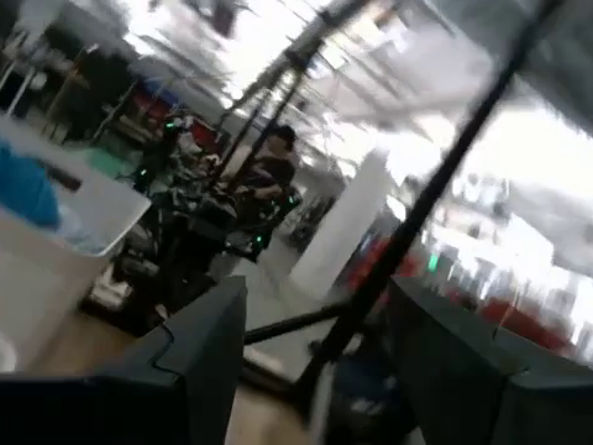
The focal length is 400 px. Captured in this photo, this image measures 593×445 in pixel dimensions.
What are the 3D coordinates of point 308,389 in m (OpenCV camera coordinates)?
(0.022, 0.327, 0.777)

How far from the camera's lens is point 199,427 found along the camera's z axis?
6.5 cm

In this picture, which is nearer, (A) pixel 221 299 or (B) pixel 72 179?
(A) pixel 221 299

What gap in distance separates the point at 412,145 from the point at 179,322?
4.639 m

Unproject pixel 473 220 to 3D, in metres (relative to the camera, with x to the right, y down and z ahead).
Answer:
(1.868, -0.019, 4.269)

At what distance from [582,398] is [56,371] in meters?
0.567

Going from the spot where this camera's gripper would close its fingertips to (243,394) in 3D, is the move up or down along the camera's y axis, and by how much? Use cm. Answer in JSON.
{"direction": "down", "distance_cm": 28.7}

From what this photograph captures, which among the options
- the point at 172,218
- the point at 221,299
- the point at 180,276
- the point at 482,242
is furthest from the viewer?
the point at 482,242

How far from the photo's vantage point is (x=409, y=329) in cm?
9.0

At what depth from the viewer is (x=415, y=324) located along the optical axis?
88 millimetres

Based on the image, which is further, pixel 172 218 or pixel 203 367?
pixel 172 218

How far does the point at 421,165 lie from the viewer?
4372 millimetres

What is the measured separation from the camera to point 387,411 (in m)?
0.895

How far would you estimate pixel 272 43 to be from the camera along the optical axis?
4026 mm

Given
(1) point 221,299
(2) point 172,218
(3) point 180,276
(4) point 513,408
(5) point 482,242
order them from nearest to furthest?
(4) point 513,408 < (1) point 221,299 < (3) point 180,276 < (2) point 172,218 < (5) point 482,242

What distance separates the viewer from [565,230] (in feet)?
12.970

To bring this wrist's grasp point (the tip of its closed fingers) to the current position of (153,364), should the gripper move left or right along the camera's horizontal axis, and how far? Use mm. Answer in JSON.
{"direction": "left", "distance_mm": 28}

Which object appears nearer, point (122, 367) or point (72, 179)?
point (122, 367)

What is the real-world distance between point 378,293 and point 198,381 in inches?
29.36

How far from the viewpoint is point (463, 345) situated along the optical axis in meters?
0.070

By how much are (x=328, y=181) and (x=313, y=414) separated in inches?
164.34

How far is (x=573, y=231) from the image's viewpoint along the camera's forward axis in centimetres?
392.2

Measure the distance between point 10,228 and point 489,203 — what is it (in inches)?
179.45

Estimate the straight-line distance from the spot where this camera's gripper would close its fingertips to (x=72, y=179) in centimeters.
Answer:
63.8

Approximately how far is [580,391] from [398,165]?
14.948ft

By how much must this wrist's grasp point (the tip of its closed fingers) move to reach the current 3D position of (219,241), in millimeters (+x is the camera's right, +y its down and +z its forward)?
(-118, 7, 464)

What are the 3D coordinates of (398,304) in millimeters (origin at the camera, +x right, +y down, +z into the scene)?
(24, 20, 97)
